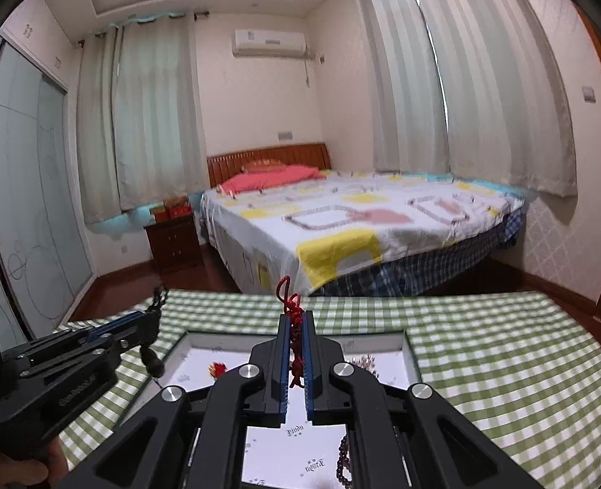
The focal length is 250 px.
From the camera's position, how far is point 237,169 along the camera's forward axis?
95.55 inches

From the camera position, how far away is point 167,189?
6.968 feet

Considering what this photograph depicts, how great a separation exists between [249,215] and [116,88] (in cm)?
222.5

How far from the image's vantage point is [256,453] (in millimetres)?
184

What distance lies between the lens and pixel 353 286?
58.5 cm

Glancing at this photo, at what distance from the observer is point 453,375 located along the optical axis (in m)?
0.24

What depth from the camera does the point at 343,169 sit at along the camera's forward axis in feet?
8.77

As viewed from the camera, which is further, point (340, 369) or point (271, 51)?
point (271, 51)

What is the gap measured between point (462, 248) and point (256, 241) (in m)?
0.73

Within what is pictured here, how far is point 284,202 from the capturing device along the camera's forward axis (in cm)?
116.5

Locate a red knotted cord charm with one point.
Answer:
[293,311]

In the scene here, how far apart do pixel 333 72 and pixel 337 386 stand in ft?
9.85

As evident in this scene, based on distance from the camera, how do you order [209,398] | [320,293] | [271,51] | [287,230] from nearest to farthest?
1. [209,398]
2. [320,293]
3. [287,230]
4. [271,51]

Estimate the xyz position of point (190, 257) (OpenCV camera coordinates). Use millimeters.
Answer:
(-986, 103, 2102)

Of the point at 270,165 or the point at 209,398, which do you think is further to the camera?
the point at 270,165

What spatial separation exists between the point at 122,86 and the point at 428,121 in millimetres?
2701

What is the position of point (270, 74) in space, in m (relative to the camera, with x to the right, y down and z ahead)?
(-0.331, -1.954, 2.390)

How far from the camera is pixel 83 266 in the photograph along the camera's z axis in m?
1.76
